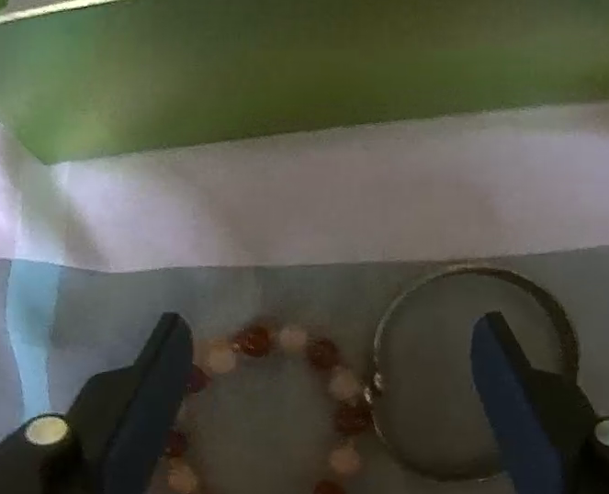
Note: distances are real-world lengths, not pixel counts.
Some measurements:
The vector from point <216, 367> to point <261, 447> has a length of 24 mm.
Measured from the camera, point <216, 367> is 144 mm away.
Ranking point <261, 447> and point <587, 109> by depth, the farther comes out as point <587, 109>.
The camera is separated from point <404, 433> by 141 mm.
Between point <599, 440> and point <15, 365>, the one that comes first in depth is point <599, 440>.
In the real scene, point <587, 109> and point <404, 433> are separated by 115 mm, point to point.
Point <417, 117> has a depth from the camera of 158 mm.
